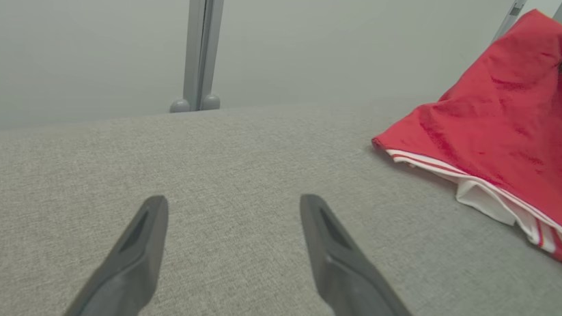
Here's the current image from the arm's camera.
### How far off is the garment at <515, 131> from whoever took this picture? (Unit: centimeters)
About 33.8 cm.

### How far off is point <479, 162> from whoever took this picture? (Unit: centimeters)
About 32.0 cm.

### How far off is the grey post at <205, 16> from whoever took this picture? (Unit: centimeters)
About 59.5 cm.

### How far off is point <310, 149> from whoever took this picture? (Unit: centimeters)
About 31.6 cm.

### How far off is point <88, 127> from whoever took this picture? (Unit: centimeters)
About 28.7 cm.

